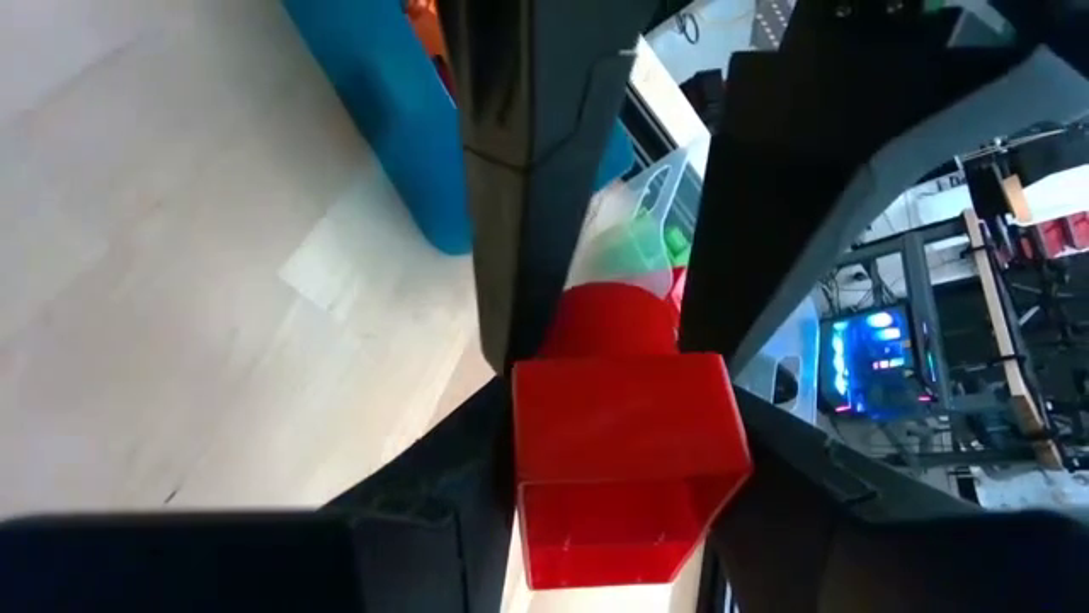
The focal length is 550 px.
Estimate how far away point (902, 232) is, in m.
3.38
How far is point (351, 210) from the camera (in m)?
0.26
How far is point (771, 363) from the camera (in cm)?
45.7
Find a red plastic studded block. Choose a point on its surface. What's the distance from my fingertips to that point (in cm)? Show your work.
Where the fingertips would meet: at (590, 400), depth ≈ 10.9 cm
Red plastic studded block: at (630, 435), depth ≈ 7.5 cm
Ahead = object depth - fingertip depth = 7.5 - 10.9 = -3.4 cm
Right of the fingertips ≈ 0.2 cm
Down from the fingertips ≈ -0.1 cm
Distance = √(ahead² + right² + down²) = √((-3.4)² + 0.2² + (-0.1)²) = 3.4 cm
